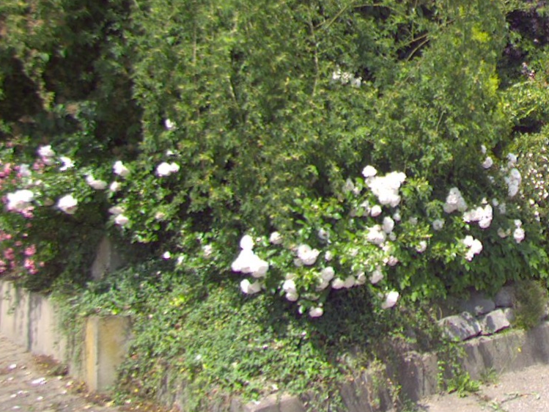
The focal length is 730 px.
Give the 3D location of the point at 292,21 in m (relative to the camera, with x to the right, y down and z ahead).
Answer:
(0.11, -1.03, 4.25)

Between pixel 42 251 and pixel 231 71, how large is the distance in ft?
6.68

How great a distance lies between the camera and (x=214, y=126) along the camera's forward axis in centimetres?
344

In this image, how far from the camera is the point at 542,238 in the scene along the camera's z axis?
15.3 feet

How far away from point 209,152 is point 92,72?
131 cm

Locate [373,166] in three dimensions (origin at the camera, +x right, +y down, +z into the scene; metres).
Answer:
(0.56, -0.21, 4.12)

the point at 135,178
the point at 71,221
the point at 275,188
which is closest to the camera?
the point at 275,188

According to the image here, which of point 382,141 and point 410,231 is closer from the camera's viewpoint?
point 382,141

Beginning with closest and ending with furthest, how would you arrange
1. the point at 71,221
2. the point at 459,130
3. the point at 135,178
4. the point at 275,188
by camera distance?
the point at 275,188 → the point at 459,130 → the point at 135,178 → the point at 71,221

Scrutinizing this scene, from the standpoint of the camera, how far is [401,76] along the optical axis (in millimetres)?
3923

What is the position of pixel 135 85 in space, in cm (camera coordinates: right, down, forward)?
(-69, -60, 390)

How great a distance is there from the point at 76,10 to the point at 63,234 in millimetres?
1480

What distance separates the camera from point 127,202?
14.5 ft

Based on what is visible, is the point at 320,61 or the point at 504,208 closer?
the point at 320,61

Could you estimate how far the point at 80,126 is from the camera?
16.3 ft

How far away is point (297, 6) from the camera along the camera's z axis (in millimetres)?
4068

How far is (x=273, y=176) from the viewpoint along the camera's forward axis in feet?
11.2

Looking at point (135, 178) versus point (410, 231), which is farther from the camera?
point (135, 178)

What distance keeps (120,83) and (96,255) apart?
3.97 ft

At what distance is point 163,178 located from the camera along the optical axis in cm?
435

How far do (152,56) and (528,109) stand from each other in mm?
3186

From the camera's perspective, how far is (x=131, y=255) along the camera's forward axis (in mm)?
4845

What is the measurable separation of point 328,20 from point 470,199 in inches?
53.9
